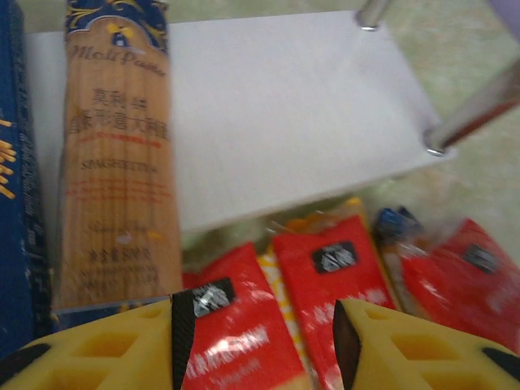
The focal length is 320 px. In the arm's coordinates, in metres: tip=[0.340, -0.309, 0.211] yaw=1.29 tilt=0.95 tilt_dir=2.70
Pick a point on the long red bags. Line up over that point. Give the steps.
Long red bags: pixel (235, 334)
Spot straight below the gripper: (219, 318)
Offset right in the picture: about 0.013 m
Offset up in the picture: about -0.011 m
Picture right, in the arm's axes = (cos(yaw), sin(yaw)) = (cos(1.29), sin(1.29)) = (0.277, 0.961)
Picture up, in the arm's axes = (-sin(yaw), cos(yaw)) = (-0.961, 0.277)
Move = offset right * picture right + offset up * picture up = 0.013 * (0.277, 0.961) + (-0.011) * (-0.961, 0.277) = (0.014, 0.009) m
Target = tip + move = (0.340, -0.309) + (0.014, 0.009) = (0.354, -0.300) m
Distance to move = sqrt(0.014^2 + 0.009^2) = 0.017 m
Lined up before moving (within 0.02 m)? 0.017 < 0.02, so yes
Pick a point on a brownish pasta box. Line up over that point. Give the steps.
Brownish pasta box: pixel (119, 162)
Spot straight below the gripper: (219, 318)
Offset right in the picture: about -0.075 m
Offset up in the picture: about 0.090 m
Picture right, in the arm's axes = (cos(yaw), sin(yaw)) = (cos(1.29), sin(1.29)) = (0.277, 0.961)
Picture up, in the arm's axes = (-sin(yaw), cos(yaw)) = (-0.961, 0.277)
Move = offset right * picture right + offset up * picture up = -0.075 * (0.277, 0.961) + 0.090 * (-0.961, 0.277) = (-0.107, -0.047) m
Target = tip + move = (0.340, -0.309) + (-0.107, -0.047) = (0.233, -0.356) m
Distance to move = sqrt((-0.107)^2 + (-0.047)^2) = 0.117 m
Lined up before moving (within 0.02 m)? 0.117 >= 0.02, so no
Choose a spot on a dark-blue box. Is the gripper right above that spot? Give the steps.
Dark-blue box: pixel (15, 202)
Spot straight below the gripper: (219, 318)
Offset right in the picture: about -0.124 m
Offset up in the picture: about 0.056 m
Picture right, in the arm's axes = (cos(yaw), sin(yaw)) = (cos(1.29), sin(1.29)) = (0.277, 0.961)
Picture up, in the arm's axes = (-sin(yaw), cos(yaw)) = (-0.961, 0.277)
Move = offset right * picture right + offset up * picture up = -0.124 * (0.277, 0.961) + 0.056 * (-0.961, 0.277) = (-0.088, -0.104) m
Target = tip + move = (0.340, -0.309) + (-0.088, -0.104) = (0.252, -0.413) m
Distance to move = sqrt((-0.088)^2 + (-0.104)^2) = 0.136 m
Lined up (within 0.02 m)? 0.136 >= 0.02, so no
